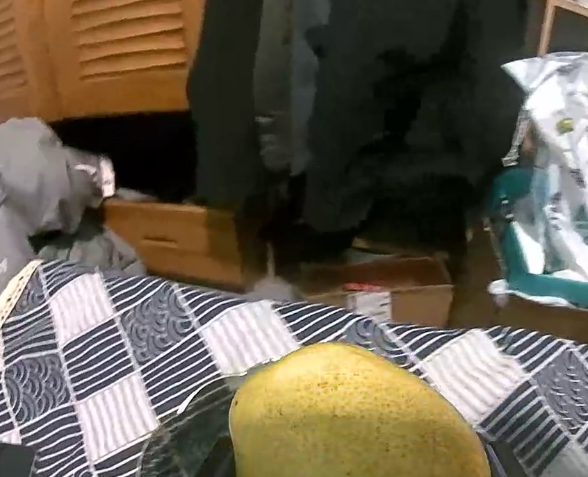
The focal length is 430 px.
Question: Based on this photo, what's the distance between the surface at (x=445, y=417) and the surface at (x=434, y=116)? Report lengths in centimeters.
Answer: 59.3 centimeters

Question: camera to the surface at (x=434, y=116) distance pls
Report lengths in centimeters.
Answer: 60.5 centimeters

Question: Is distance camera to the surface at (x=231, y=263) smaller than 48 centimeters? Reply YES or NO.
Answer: NO

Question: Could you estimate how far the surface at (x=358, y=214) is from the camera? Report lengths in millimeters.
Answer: 615 millimeters

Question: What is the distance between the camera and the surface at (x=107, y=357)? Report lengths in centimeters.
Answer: 38.9 centimeters

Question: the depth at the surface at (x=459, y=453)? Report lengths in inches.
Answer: 3.1 inches

